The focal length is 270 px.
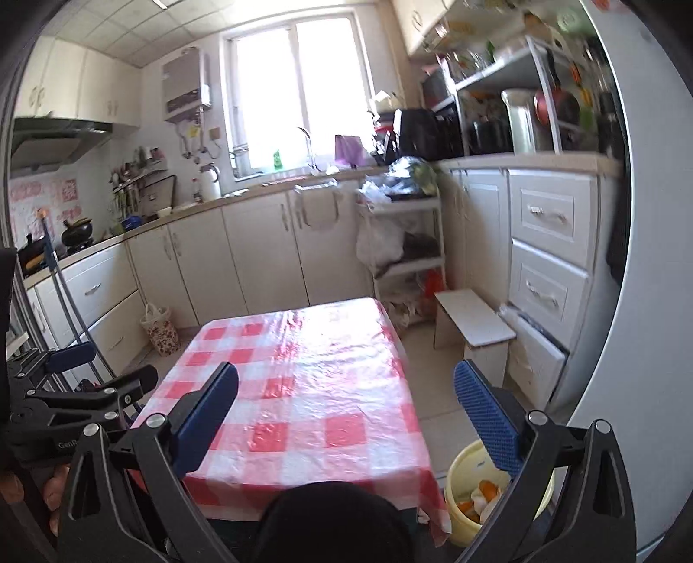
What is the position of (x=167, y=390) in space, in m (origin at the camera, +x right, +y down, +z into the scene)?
(-0.370, 0.208, 0.433)

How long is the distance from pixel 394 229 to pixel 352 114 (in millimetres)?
1140

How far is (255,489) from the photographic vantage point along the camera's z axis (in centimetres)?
24.7

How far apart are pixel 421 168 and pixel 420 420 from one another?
971 millimetres

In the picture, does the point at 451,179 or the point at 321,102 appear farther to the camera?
the point at 321,102

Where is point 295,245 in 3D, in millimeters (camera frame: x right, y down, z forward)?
(-267, -232, 1357)

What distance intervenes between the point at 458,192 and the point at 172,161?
195.1 centimetres

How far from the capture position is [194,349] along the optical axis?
576mm

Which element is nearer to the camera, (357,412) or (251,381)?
(357,412)

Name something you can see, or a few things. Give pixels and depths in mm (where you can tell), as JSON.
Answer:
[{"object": "small white stool", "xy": [472, 329], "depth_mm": 769}, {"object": "red-and-white checked cloth", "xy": [303, 390], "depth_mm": 422}, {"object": "floral bag", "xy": [160, 329], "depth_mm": 1285}, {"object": "yellow bin", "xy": [472, 498]}, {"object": "fridge", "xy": [650, 303]}]

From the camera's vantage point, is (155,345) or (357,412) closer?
(357,412)

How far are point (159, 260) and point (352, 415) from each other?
1.53m

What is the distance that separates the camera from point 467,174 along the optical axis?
88.8 centimetres

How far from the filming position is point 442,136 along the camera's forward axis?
1162 mm

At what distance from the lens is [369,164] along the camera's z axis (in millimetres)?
1668

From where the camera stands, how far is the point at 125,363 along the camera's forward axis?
1.11 m

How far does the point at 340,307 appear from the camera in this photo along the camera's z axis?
0.68 meters

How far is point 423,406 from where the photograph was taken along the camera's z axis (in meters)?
0.83
